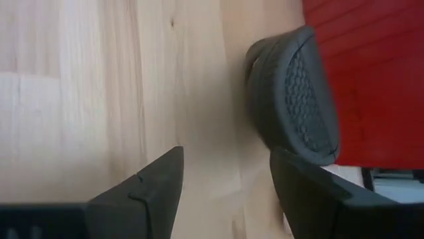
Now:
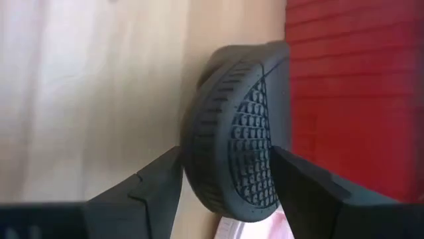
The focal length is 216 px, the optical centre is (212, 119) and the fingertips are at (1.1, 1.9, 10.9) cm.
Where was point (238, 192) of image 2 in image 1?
[299, 137]
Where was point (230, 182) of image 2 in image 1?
[292, 126]
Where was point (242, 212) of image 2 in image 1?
[305, 154]
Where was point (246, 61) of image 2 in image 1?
[281, 41]
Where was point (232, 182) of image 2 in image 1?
[294, 128]
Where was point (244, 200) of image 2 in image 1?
[305, 145]
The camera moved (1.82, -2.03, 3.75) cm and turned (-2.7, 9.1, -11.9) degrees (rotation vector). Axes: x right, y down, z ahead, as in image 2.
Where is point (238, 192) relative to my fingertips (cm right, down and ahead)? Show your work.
In image 1: (299, 137)
Lens distortion: small
With the camera's turn undone = (299, 137) rotated by (2.7, -9.1, 11.9) degrees = (257, 139)
Shift in y = 139 − 192 = -53 px
Pixels from centre = 139 − 119 = 20 px
Depth = (focal length × move down − pixels from centre × move ahead) ÷ shift = (216 × (-2.03) − 20 × 3.75) ÷ (-53) = (-438.48 − 75) ÷ (-53) = -513.48 ÷ (-53) = 9.7 cm
Right of the camera = (x − centre x) × depth ÷ focal length = (238 − 212) × 9.7 ÷ 216 = 1.2 cm
Down from the camera = (y − centre y) × depth ÷ focal length = (192 − 119) × 9.7 ÷ 216 = 3.3 cm
From the fingertips = (right, down, depth) − fingertips = (1.2, 3.3, 9.7) − (1.1, 1.9, 10.9) = (0.1, 1.4, -1.2) cm
Would the fingertips close on that exact spot? yes
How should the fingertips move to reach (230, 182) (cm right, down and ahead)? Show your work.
In image 1: (292, 126)
Lens distortion: small
With the camera's turn undone = (292, 126) rotated by (2.7, -9.1, 11.9) degrees = (253, 128)
Shift in y = 128 − 182 = -54 px
Pixels from centre = 128 − 119 = 9 px
Depth = (focal length × move down − pixels from centre × move ahead) ÷ shift = (216 × (-2.03) − 9 × 3.75) ÷ (-54) = (-438.48 − 33.75) ÷ (-54) = -472.23 ÷ (-54) = 8.7 cm
Right of the camera = (x − centre x) × depth ÷ focal length = (230 − 212) × 8.7 ÷ 216 = 0.7 cm
Down from the camera = (y − centre y) × depth ÷ focal length = (182 − 119) × 8.7 ÷ 216 = 2.5 cm
From the fingertips = (right, down, depth) − fingertips = (0.7, 2.5, 8.7) − (1.1, 1.9, 10.9) = (-0.4, 0.6, -2.2) cm
Would the fingertips close on that exact spot? yes
